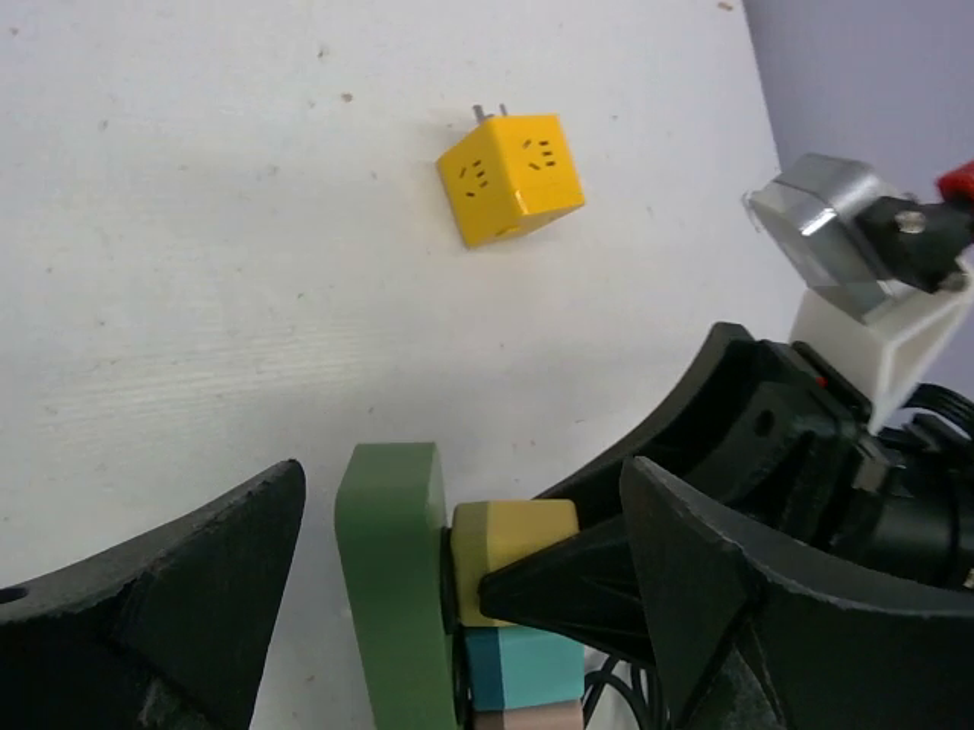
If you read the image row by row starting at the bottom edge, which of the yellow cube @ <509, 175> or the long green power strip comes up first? the long green power strip
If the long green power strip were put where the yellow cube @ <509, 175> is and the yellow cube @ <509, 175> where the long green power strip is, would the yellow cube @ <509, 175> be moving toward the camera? yes
